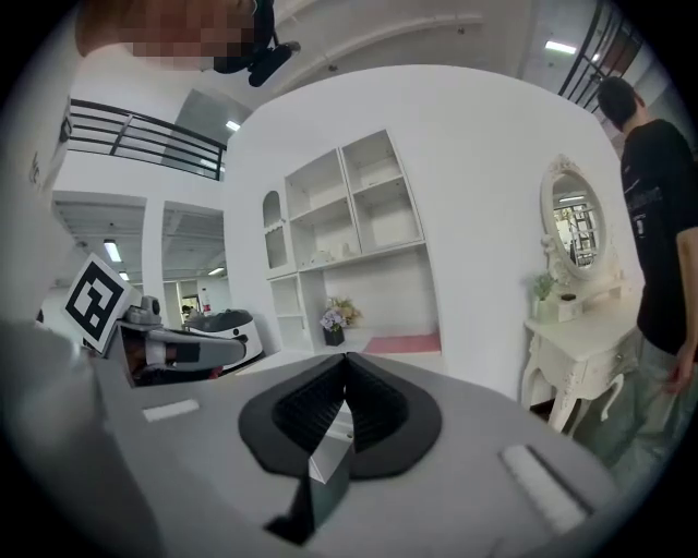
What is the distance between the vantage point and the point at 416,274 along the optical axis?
895mm

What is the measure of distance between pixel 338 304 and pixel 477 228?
93.0 centimetres

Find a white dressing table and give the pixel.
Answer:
(582,349)

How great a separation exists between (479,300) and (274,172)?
1.795m

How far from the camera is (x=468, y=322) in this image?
77.6 centimetres

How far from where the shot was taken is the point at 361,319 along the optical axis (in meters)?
1.040

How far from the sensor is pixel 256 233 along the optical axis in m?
1.388

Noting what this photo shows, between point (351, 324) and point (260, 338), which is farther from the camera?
point (260, 338)

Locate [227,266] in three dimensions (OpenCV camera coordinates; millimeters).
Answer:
(-1431, -110, 1683)

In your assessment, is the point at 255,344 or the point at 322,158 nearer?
the point at 322,158

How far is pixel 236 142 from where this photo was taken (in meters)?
1.591

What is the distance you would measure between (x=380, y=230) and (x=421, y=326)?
0.614 meters

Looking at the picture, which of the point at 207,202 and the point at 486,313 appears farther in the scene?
the point at 207,202

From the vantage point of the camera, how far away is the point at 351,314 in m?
1.010

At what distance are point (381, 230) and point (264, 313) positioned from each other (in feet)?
4.060

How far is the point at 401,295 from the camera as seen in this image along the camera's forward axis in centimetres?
93.4

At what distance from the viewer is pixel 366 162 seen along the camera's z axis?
0.917 meters

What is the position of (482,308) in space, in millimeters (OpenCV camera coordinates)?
(727, 181, 745)
